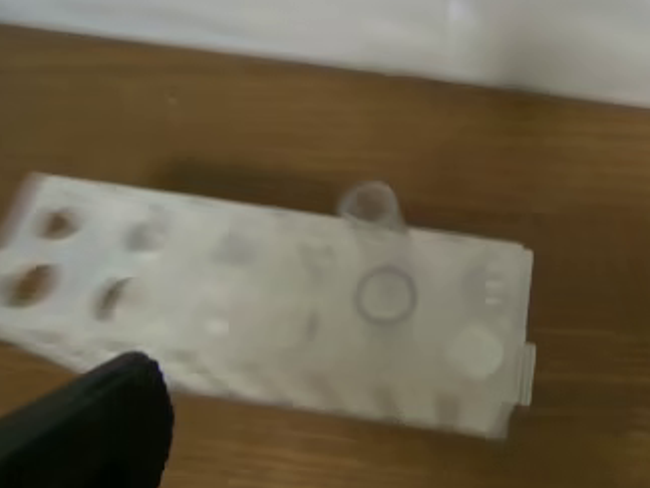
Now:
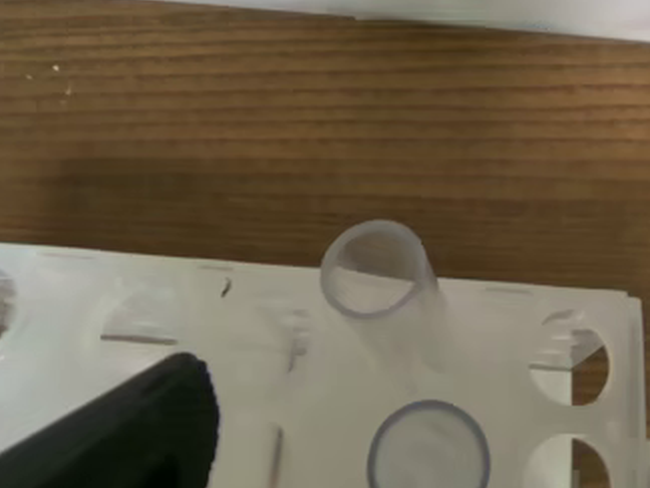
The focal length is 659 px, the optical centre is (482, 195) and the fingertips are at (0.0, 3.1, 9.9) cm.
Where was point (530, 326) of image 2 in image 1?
[463, 263]
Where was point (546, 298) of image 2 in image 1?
[474, 246]
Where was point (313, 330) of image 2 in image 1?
[335, 256]
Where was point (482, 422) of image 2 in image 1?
[417, 287]
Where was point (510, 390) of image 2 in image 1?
[447, 299]
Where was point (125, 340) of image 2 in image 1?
[229, 259]
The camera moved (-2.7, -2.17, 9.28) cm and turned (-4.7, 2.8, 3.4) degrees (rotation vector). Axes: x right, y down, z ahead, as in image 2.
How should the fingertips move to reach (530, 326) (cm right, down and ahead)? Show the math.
Match in image 1: (463, 263)
Lens distortion: small
With the camera's turn undone = (463, 263) rotated by (4.7, -2.8, -3.4) degrees = (433, 211)
Parallax in y = 211 − 326 = -115 px
Pixels from centre = 211 − 195 = 16 px
Depth = (focal length × move down − pixels from centre × move ahead) ÷ parallax = (659 × (-2.17) − 16 × 9.28) ÷ (-115) = (-1430.03 − 148.48) ÷ (-115) = -1578.51 ÷ (-115) = 13.7 cm
Right of the camera = (x − centre x) × depth ÷ focal length = (530 − 482) × 13.7 ÷ 659 = 1.0 cm
Down from the camera = (y − centre y) × depth ÷ focal length = (326 − 195) × 13.7 ÷ 659 = 2.7 cm
From the fingertips = (right, down, depth) − fingertips = (1.0, 2.7, 13.7) − (0.0, 3.1, 9.9) = (1.0, -0.4, 3.8) cm
Would the fingertips close on that exact spot? no
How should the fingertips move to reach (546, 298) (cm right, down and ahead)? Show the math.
Match in image 1: (474, 246)
Lens distortion: small
With the camera's turn undone = (474, 246) rotated by (4.7, -2.8, -3.4) degrees = (443, 193)
Parallax in y = 193 − 298 = -105 px
Pixels from centre = 193 − 195 = -2 px
Depth = (focal length × move down − pixels from centre × move ahead) ÷ parallax = (659 × (-2.17) − (-2) × 9.28) ÷ (-105) = (-1430.03 − (-18.56)) ÷ (-105) = -1411.47 ÷ (-105) = 13.4 cm
Right of the camera = (x − centre x) × depth ÷ focal length = (546 − 482) × 13.4 ÷ 659 = 1.3 cm
Down from the camera = (y − centre y) × depth ÷ focal length = (298 − 195) × 13.4 ÷ 659 = 2.1 cm
From the fingertips = (right, down, depth) − fingertips = (1.3, 2.1, 13.4) − (0.0, 3.1, 9.9) = (1.3, -1.0, 3.5) cm
Would the fingertips close on that exact spot? no
